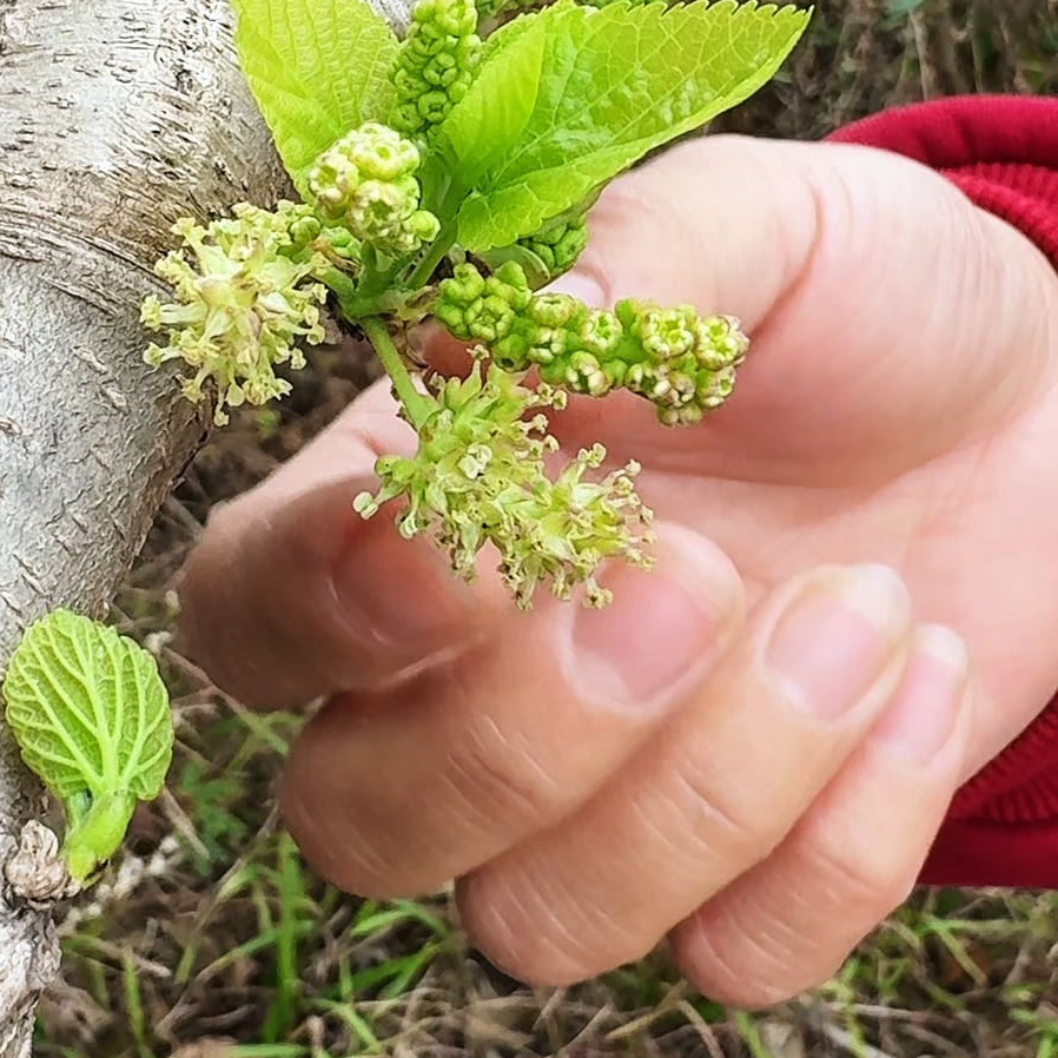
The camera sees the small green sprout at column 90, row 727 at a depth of 0.20 m.
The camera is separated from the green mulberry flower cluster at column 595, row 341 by 0.22 m.
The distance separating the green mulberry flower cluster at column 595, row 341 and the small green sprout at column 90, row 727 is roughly 0.06 m.
